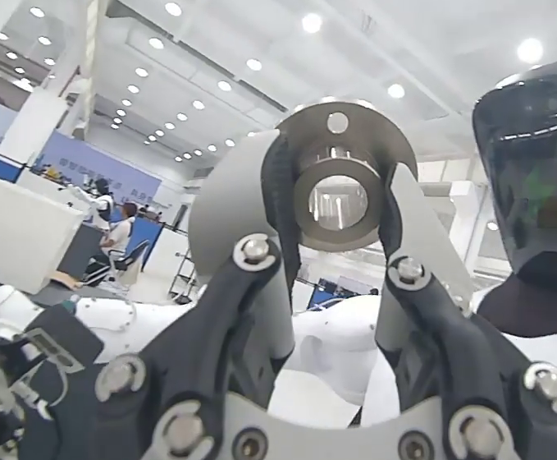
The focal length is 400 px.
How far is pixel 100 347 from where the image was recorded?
1.425 feet

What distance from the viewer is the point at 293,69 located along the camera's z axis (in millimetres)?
7325

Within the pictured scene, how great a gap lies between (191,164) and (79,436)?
843.7cm

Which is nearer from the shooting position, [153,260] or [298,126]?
[298,126]

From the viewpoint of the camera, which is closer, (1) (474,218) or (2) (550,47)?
(2) (550,47)

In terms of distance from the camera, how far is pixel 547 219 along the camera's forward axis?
35.1 centimetres

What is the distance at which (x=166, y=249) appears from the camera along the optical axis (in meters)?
6.13

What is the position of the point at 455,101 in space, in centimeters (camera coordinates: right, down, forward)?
(307.2, -220.9, 628.1)

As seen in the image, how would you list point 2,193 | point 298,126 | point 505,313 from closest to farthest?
point 298,126
point 505,313
point 2,193

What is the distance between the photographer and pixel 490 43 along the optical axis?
5.09 m

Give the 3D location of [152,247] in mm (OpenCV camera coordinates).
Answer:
(-1795, 236, 5948)

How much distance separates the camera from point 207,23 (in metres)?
7.19

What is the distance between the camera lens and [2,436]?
1.305 ft

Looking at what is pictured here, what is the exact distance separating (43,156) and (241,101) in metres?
3.98

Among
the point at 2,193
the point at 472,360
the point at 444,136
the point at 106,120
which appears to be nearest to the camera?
the point at 472,360

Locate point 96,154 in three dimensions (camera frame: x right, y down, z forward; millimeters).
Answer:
(-3668, -1538, 8207)

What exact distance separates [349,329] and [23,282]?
99.8 cm

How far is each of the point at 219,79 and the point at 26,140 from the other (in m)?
3.81

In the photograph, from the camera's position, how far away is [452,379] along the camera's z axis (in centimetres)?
6.9

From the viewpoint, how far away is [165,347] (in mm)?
83

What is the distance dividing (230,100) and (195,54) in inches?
47.26

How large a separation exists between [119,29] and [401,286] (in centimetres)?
957.3
